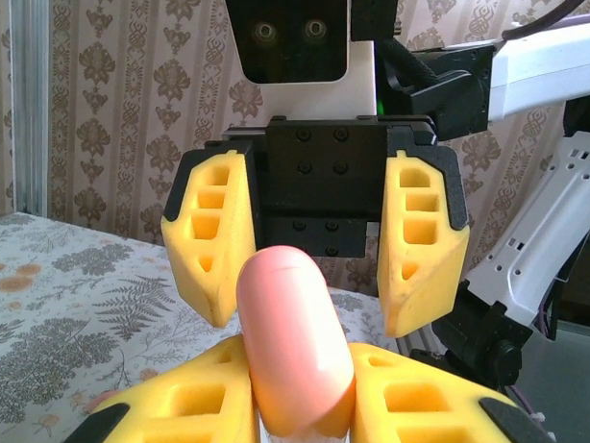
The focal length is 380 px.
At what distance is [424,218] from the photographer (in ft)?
0.396

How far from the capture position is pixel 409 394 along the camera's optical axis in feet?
0.229

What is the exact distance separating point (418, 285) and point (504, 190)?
65.6 cm

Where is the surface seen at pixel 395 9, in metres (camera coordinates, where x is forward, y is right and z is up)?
(0.134, 0.036, 0.077)

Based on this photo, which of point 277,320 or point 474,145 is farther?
point 474,145

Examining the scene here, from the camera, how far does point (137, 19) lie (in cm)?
64.2

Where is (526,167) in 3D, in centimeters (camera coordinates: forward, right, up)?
(64.6, 40.3, 9.4)

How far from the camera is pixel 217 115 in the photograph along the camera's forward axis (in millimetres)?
675

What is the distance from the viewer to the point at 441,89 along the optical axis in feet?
0.745

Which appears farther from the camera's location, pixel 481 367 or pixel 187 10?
pixel 187 10

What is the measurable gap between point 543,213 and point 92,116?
738mm

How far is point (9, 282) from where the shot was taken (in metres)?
0.495

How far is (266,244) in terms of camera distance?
0.192 m

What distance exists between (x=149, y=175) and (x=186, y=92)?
0.176m

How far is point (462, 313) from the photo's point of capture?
0.392m

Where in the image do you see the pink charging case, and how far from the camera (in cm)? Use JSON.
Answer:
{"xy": [293, 328], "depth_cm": 7.2}

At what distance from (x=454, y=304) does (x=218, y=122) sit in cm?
49.5

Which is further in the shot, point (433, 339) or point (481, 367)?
point (433, 339)
